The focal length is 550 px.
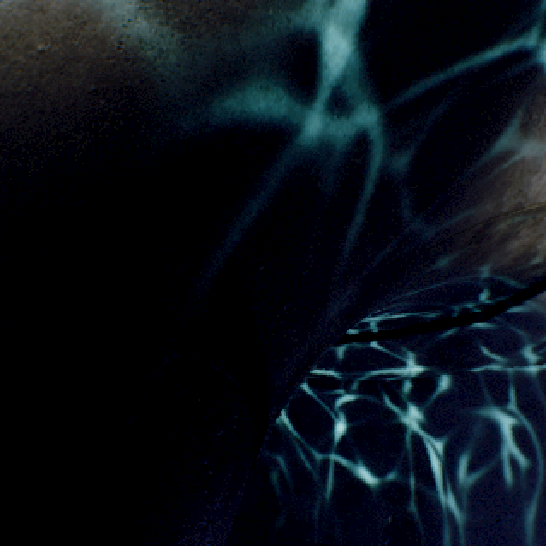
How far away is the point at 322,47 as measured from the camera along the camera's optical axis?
69.1 inches

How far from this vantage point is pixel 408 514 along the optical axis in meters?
6.09

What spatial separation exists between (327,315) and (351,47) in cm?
103

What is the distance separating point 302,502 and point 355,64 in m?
6.06

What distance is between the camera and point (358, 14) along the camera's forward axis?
1763 mm

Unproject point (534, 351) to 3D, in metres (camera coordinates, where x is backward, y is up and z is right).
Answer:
(-4.37, -0.66, 2.15)

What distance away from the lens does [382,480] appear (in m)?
6.24

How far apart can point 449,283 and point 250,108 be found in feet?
7.45

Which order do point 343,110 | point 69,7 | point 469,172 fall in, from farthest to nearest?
point 469,172
point 343,110
point 69,7

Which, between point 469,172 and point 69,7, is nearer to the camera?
point 69,7

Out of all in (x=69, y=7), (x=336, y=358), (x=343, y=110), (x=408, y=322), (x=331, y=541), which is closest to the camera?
(x=69, y=7)

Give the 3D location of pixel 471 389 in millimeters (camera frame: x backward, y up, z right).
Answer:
(-5262, -1167, 1973)

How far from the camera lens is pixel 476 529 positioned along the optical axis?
5.59m

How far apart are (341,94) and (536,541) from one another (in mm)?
5282

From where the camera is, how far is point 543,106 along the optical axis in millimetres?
2251

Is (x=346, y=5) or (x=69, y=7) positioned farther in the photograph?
(x=346, y=5)

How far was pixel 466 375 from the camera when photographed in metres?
5.17

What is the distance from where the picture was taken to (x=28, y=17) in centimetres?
149

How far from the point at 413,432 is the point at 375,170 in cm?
461

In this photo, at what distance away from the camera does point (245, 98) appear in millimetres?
1706

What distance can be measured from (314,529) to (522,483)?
8.61ft

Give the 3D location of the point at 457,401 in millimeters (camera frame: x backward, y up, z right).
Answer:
(-5432, -1329, 1900)

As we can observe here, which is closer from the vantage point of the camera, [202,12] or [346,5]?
[202,12]
